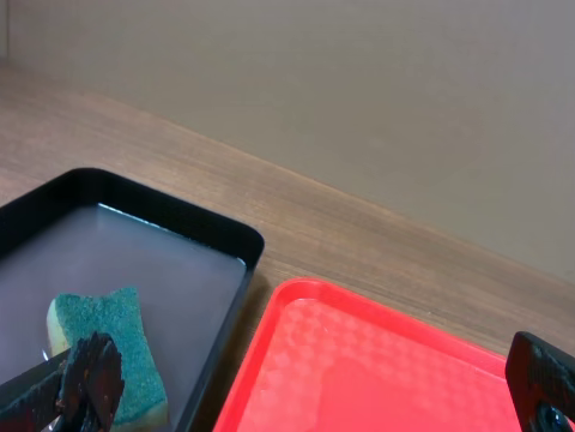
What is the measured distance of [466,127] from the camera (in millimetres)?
542

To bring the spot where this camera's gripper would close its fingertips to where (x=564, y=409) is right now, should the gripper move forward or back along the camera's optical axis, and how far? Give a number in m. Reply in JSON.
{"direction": "back", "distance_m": 0.023}

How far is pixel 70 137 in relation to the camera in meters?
0.491

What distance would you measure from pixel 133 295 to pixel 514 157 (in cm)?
53.6

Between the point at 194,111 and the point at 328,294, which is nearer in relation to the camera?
the point at 328,294

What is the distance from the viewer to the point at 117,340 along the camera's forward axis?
248 mm

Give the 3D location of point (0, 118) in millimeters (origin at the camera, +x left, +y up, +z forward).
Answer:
(338, 115, 479)

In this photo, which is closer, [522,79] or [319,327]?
[319,327]

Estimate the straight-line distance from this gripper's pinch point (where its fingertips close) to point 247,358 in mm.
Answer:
195

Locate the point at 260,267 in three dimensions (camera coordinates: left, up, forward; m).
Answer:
(0.027, -0.052, 0.398)

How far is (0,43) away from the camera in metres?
0.621

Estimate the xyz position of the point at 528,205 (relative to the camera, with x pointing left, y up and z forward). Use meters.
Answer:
(-0.375, 0.016, 0.576)

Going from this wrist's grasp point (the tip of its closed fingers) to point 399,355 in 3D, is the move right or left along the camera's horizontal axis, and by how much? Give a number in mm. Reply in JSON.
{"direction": "right", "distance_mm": 97}

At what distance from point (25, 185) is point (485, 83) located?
557 mm

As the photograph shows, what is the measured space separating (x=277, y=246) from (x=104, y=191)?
181 millimetres

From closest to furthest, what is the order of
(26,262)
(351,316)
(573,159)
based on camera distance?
(26,262), (351,316), (573,159)

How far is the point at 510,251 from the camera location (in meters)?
0.618

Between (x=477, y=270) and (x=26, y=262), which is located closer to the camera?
(x=26, y=262)

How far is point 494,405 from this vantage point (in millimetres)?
332

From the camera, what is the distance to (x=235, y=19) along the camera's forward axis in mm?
540

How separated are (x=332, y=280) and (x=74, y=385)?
34.9 cm

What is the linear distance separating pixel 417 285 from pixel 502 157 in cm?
24.9

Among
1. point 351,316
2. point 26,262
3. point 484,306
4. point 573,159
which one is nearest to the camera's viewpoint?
point 26,262

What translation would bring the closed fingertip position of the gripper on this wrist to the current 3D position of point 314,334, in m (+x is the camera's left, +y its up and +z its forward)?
(-0.018, -0.069, 0.243)

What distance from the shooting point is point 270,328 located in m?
0.318

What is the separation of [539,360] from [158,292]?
29.1cm

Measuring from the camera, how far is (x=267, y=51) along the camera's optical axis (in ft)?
1.807
